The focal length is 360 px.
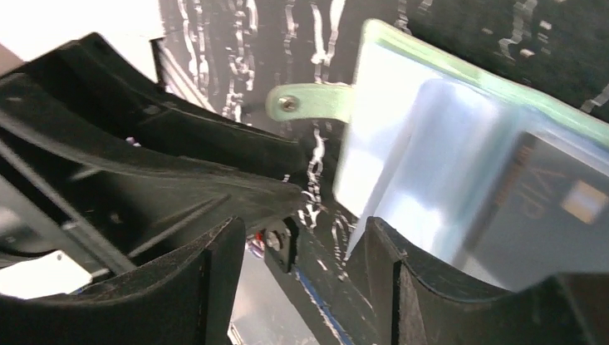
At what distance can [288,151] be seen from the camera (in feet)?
0.628

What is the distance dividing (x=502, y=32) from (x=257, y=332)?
1.838 feet

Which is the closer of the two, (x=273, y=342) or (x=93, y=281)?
(x=93, y=281)

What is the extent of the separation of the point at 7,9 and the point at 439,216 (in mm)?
536

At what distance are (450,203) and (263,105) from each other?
0.629 ft

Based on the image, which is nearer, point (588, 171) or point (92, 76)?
point (588, 171)

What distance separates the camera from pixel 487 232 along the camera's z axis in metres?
0.135

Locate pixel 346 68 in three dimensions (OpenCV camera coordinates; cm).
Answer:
(2.3, -5.6, 19.4)

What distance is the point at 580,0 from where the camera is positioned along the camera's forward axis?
98mm

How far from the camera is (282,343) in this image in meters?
0.467

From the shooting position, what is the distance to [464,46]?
132 millimetres

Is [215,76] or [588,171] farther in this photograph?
[215,76]

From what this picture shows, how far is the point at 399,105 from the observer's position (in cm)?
14.6

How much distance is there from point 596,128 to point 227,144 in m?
0.152

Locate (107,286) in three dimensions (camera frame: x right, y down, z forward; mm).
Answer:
(-42, 24, 78)

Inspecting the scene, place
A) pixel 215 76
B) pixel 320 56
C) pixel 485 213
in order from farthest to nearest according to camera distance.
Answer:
pixel 215 76 > pixel 320 56 > pixel 485 213

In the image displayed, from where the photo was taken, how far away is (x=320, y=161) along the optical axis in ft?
0.808

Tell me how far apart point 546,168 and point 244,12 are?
24.0cm

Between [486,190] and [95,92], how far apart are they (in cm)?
17.5

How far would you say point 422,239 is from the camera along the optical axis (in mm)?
165

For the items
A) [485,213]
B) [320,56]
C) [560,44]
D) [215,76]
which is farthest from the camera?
[215,76]

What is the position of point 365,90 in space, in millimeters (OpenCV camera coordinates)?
(27, -36, 156)

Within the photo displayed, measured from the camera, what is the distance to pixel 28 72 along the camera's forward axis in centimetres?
14.7
